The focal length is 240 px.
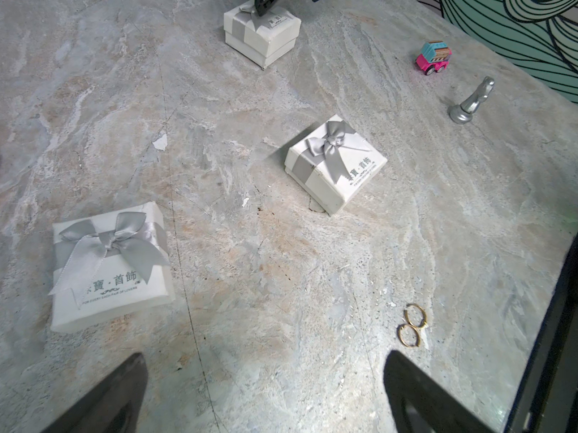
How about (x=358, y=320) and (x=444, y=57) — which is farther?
(x=444, y=57)

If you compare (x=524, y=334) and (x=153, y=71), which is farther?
(x=153, y=71)

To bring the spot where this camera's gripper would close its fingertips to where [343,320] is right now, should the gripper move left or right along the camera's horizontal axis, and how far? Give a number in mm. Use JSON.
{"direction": "right", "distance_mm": 56}

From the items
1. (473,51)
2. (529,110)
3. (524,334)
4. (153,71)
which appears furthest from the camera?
(473,51)

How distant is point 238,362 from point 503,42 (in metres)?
0.691

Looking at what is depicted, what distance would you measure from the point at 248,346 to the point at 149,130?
236 millimetres

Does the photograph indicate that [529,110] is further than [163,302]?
Yes

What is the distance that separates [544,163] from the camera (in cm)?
37.2

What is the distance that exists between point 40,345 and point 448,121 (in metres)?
0.508

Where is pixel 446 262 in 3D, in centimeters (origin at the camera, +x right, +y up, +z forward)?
(16.3, -4.6, 27.2)

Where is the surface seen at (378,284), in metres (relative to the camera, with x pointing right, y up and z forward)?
(0.085, -0.062, 0.245)

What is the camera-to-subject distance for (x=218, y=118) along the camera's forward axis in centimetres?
28.7

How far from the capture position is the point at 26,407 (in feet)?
0.489

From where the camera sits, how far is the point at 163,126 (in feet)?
0.870

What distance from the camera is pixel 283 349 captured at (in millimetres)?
202

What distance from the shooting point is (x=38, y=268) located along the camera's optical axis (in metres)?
0.183

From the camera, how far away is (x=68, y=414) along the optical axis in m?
0.058

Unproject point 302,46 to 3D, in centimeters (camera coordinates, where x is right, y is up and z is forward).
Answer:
(1.8, 24.4, 37.9)

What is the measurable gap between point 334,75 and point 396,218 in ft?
0.714

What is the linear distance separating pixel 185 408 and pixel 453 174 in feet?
1.214

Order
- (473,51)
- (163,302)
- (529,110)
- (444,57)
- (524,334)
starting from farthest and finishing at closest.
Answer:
1. (473,51)
2. (529,110)
3. (444,57)
4. (524,334)
5. (163,302)

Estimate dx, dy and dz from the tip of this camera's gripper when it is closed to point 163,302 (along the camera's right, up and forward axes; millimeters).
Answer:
(-87, -9, 82)

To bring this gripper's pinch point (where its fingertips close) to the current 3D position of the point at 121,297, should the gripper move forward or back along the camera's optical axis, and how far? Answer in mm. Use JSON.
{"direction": "forward", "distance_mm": 62}

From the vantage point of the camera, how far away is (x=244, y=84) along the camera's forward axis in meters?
0.319

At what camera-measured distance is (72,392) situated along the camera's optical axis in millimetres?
158

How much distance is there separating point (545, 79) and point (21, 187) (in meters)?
0.811

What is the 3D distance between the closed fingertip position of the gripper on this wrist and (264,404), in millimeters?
123
